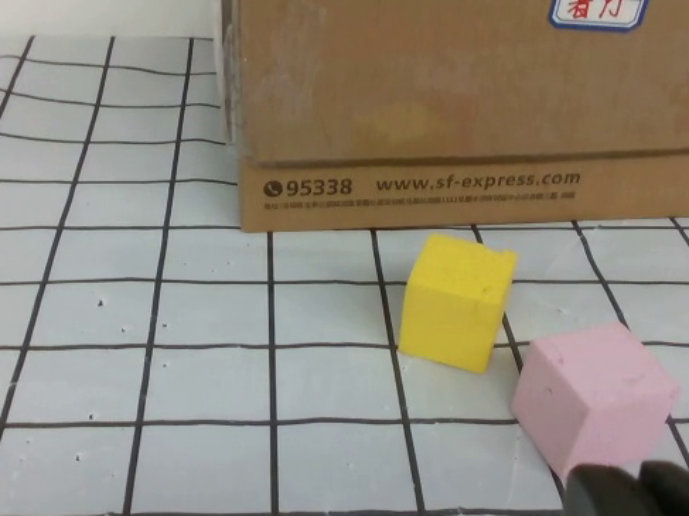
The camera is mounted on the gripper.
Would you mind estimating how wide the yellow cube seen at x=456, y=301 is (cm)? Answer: 3.6 centimetres
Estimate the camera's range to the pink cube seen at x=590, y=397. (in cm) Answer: 26.9 centimetres
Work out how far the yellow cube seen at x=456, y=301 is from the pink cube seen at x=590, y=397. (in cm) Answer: 5.9 centimetres
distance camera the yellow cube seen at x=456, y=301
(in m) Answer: 0.306 metres
